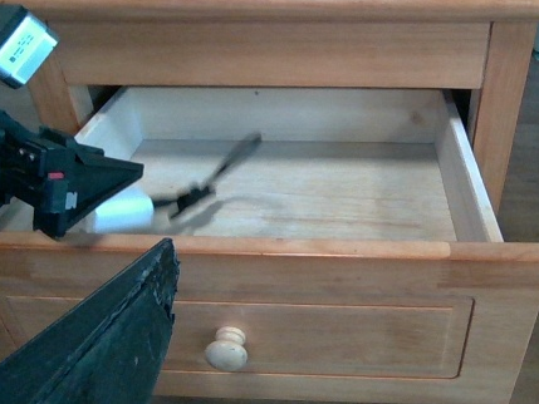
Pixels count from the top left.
How far forward of the tool tip is the round wooden knob at column 228, row 346, along the tool axis in cm? -> 12 cm
Would you say the round wooden knob at column 228, row 346 is left or right of the gripper? -> left
From the hand camera, give the round wooden knob at column 228, row 346's vertical offset from the gripper centerline. Give it in cm. -> down 18 cm
